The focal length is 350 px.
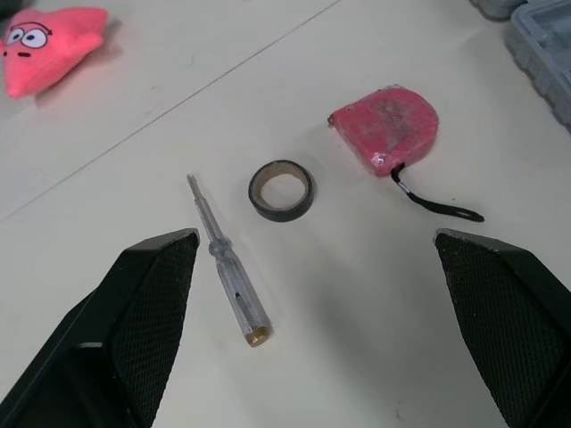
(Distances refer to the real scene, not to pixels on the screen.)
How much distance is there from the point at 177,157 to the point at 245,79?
92 mm

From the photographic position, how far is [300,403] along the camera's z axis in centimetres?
17.9

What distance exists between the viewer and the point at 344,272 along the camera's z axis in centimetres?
20.6

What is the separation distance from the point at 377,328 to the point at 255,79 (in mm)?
222

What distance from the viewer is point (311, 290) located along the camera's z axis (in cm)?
20.5

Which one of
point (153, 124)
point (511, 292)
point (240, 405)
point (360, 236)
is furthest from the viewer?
point (153, 124)

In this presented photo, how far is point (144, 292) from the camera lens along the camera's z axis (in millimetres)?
66

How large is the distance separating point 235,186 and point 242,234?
3.8 cm

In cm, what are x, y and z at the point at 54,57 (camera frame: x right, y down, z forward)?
(-21.6, -14.5, 32.1)

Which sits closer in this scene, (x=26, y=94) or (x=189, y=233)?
(x=189, y=233)

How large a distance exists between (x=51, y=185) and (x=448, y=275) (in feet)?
1.03

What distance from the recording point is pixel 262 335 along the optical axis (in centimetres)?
19.6

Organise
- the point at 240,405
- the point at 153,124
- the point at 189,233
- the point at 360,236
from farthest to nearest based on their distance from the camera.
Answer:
the point at 153,124, the point at 360,236, the point at 240,405, the point at 189,233

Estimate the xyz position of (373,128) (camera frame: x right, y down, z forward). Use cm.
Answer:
(5.6, -5.5, 22.6)

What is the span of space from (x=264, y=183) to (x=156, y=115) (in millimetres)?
130

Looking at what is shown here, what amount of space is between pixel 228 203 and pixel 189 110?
4.21 inches

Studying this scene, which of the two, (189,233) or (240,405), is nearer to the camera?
(189,233)

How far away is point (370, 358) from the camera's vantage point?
18.2cm

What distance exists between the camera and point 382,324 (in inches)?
7.41

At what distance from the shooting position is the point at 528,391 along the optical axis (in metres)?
0.06

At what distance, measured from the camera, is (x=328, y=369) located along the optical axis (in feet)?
0.60

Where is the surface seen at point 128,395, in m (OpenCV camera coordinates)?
(-0.028, 0.032, 0.061)

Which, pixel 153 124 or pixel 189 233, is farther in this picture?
pixel 153 124
